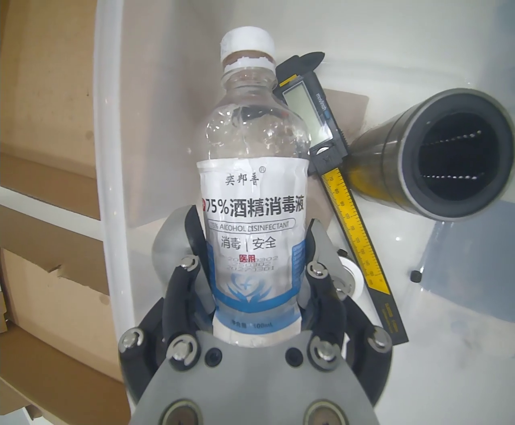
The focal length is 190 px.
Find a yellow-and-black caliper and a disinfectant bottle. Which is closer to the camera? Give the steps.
Yellow-and-black caliper: at (349, 225), depth ≈ 14.0 cm
Disinfectant bottle: at (251, 161), depth ≈ 8.3 cm
Compare the depths: 8.3 < 14.0
Answer: disinfectant bottle
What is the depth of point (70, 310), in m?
0.23
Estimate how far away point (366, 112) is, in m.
0.13
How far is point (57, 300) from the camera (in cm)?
23.0
